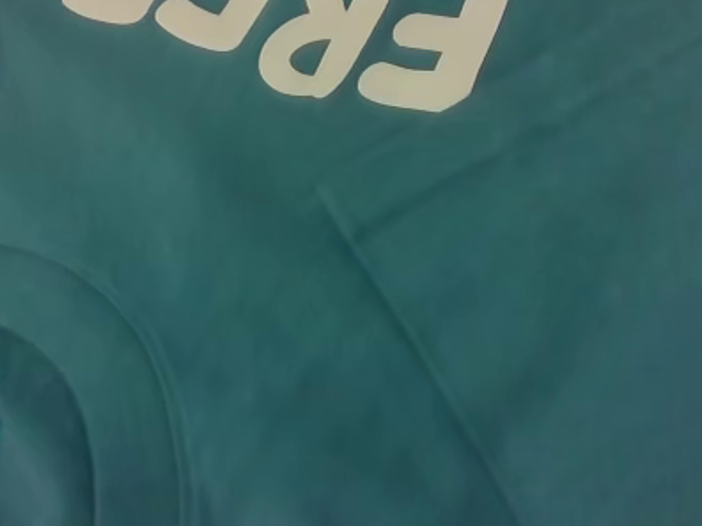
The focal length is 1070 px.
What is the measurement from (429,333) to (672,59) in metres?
0.100

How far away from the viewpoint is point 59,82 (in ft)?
1.168

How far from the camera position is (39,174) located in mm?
343

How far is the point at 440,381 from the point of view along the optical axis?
0.932 ft

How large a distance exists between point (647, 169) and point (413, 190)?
62mm

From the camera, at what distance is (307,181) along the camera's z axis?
1.037 ft

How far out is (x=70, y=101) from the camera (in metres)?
0.351

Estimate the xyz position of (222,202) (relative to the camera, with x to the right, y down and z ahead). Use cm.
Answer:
(-3.9, -1.8, 32.1)

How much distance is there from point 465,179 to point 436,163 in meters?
0.010

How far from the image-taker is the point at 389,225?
0.994 feet

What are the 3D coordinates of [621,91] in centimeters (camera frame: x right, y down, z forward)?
(7.3, -4.7, 29.8)

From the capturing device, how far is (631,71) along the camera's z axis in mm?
299

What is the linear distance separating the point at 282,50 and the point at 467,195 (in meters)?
0.083

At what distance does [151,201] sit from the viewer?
1.076ft
